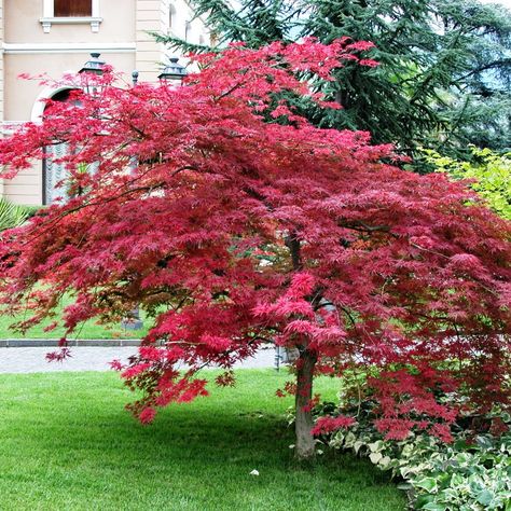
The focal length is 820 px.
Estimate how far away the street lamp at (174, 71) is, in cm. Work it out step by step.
Endpoints: (177, 57), (162, 81)
True span ~ 27.7 cm
Span in pixels = sqrt((177 - 162)**2 + (81 - 57)**2) = 28 px
Depth = focal length * true span / span in pixels = 820 * 27.7 / 28 = 811.2 cm
